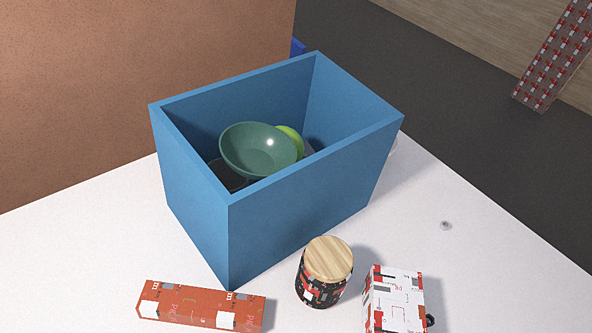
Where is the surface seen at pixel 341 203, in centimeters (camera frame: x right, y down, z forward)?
(7.5, 6.0, 63.8)

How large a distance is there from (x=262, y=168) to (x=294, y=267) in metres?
0.173

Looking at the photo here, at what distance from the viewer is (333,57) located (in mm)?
2772

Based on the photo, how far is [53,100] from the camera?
2.513ft

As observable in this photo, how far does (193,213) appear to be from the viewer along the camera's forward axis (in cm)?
55.4

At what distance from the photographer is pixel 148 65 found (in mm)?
853

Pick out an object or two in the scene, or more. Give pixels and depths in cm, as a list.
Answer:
- jar [324, 271]: 51.9 cm
- box [201, 307]: 53.0 cm
- bowl [256, 149]: 60.3 cm

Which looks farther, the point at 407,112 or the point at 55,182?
the point at 407,112

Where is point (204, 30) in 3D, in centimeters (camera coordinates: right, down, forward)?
(-20.8, -30.9, 88.8)

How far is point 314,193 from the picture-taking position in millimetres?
546

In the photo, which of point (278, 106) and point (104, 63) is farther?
point (104, 63)

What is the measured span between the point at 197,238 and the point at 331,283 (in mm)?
216

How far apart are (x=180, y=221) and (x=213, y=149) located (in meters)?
0.131

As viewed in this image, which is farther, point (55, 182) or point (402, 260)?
point (55, 182)

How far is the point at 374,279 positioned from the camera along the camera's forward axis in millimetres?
552

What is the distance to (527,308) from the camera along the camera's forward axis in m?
0.628

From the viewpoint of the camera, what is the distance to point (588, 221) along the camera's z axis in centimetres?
199.7

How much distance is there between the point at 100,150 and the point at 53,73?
0.226m
